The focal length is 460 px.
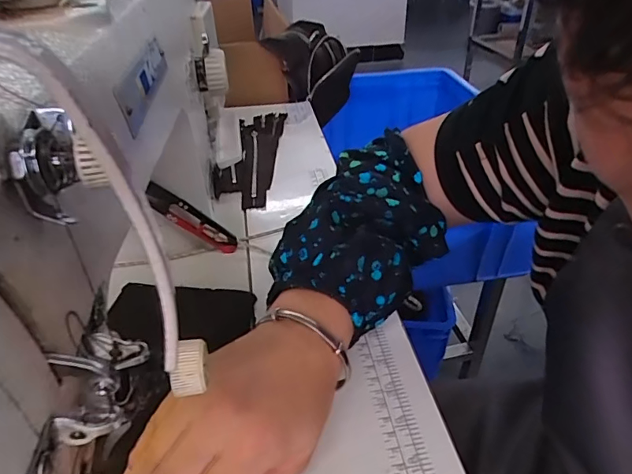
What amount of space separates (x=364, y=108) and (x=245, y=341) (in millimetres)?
829

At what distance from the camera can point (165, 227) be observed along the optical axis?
0.403 m

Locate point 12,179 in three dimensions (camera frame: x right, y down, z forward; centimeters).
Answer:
(-7.6, -1.5, 11.6)

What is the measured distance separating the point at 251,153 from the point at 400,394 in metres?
0.372

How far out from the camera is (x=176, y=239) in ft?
1.355

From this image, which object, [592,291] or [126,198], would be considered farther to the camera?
[592,291]

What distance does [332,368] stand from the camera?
0.272 meters

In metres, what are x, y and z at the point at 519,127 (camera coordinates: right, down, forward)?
(0.139, -0.074, 0.315)

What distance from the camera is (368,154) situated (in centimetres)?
38.7

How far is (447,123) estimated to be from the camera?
14.82 inches

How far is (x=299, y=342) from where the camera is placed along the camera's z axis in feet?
0.883

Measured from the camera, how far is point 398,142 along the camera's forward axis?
15.85 inches

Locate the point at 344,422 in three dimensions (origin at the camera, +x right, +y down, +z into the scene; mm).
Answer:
(18, 116, 289)

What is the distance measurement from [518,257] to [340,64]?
41.7 cm

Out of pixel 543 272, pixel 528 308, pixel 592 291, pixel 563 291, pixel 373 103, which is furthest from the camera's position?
pixel 528 308

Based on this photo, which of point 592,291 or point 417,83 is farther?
point 417,83

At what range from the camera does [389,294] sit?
32.0 cm

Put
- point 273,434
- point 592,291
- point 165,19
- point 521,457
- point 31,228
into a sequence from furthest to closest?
point 165,19
point 521,457
point 592,291
point 273,434
point 31,228

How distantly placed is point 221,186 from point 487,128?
28.7 cm

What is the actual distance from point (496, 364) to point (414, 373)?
98.0cm

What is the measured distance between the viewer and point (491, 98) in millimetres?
337

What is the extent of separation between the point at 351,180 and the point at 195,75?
182 millimetres

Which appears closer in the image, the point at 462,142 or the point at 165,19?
the point at 462,142
